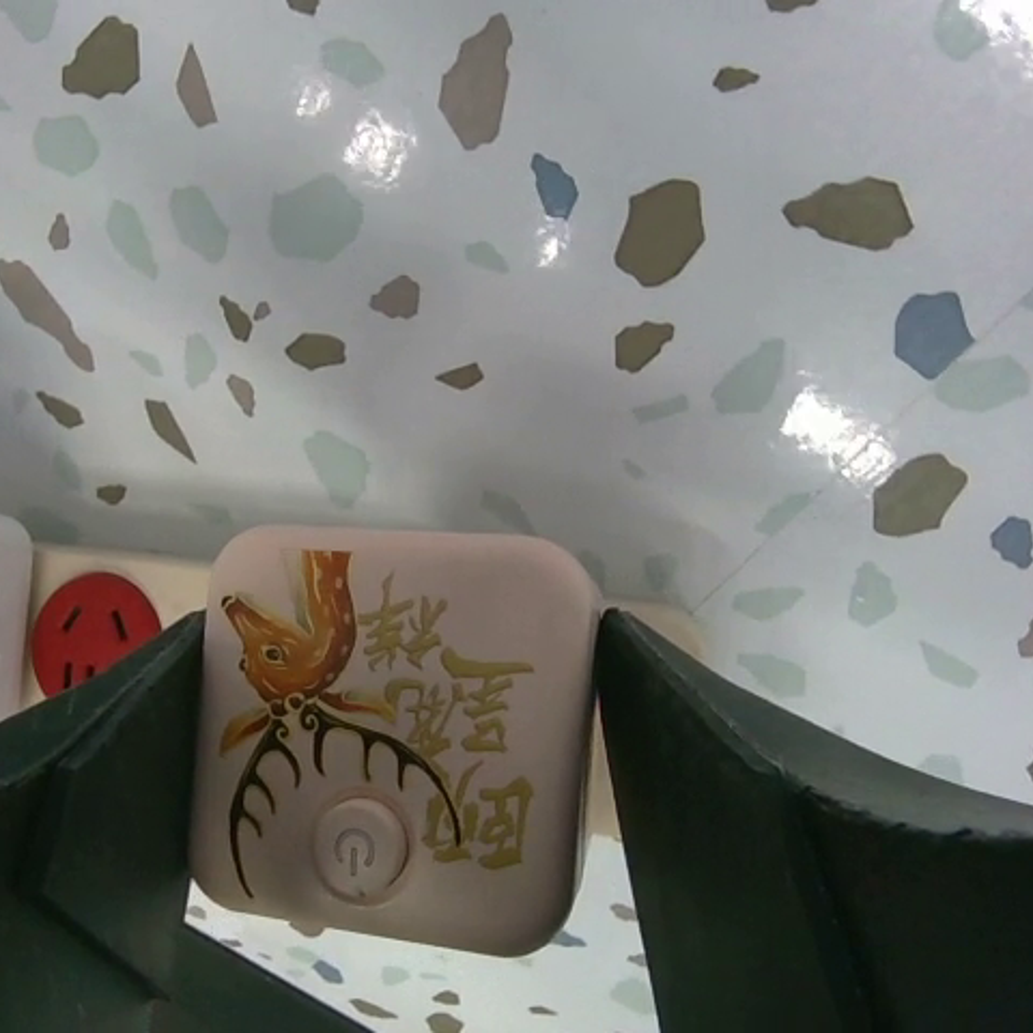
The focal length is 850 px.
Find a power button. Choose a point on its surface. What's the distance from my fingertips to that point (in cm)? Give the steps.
Where the fingertips would meet: at (409, 631), depth ≈ 14.9 cm
Power button: at (360, 833), depth ≈ 11.5 cm
Ahead = object depth − fingertip depth = 11.5 − 14.9 = -3.4 cm
Right of the fingertips ≈ -0.6 cm
Down from the fingertips ≈ 2.4 cm
Total distance = √(ahead² + right² + down²) = √((-3.4)² + (-0.6)² + 2.4²) = 4.2 cm
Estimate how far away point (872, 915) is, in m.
0.06
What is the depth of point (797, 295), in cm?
14.8
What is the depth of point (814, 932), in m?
0.07
